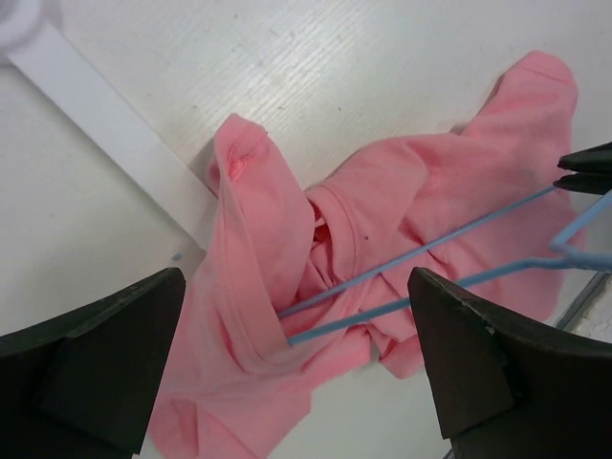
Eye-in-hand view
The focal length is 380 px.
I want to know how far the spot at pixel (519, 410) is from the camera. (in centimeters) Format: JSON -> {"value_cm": 7.1}
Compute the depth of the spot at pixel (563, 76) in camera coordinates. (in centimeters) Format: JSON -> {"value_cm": 30.5}
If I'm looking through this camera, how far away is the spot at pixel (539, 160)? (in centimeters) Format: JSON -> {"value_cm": 28.9}
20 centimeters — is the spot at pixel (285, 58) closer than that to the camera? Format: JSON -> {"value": false}
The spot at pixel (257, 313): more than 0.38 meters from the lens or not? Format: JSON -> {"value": false}
